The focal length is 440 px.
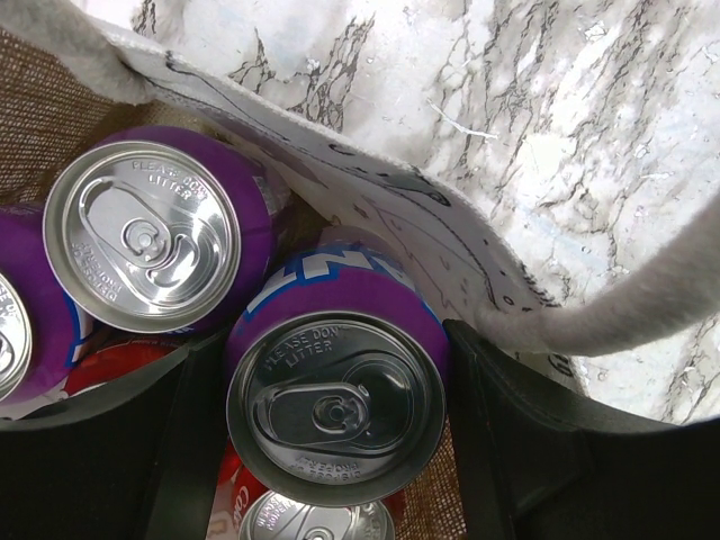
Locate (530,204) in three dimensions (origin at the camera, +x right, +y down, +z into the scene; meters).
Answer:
(0.093, -0.040, 0.246)

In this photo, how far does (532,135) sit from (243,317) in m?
0.193

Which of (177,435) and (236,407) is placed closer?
(177,435)

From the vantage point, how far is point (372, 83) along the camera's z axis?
0.739ft

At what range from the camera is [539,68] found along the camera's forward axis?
229 millimetres

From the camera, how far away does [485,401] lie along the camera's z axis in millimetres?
81

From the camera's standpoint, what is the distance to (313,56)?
0.723 ft

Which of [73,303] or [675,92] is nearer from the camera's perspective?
[73,303]

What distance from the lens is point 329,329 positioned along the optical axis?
100 mm

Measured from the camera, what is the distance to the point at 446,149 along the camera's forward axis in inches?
9.27

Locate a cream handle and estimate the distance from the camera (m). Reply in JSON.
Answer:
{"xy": [630, 306], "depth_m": 0.065}

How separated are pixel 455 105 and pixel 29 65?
180mm

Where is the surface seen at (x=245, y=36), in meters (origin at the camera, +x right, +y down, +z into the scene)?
(-0.058, -0.118, 0.216)

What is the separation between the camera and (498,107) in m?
0.232

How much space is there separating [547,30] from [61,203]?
0.232 metres

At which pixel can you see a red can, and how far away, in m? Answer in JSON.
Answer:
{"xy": [317, 523], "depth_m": 0.149}

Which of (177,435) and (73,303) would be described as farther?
(73,303)

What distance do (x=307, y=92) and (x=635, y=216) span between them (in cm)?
19.6

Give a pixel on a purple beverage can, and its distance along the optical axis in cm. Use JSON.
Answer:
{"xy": [336, 410], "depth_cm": 10.2}

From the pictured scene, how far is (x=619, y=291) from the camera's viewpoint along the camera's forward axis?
6.8 cm
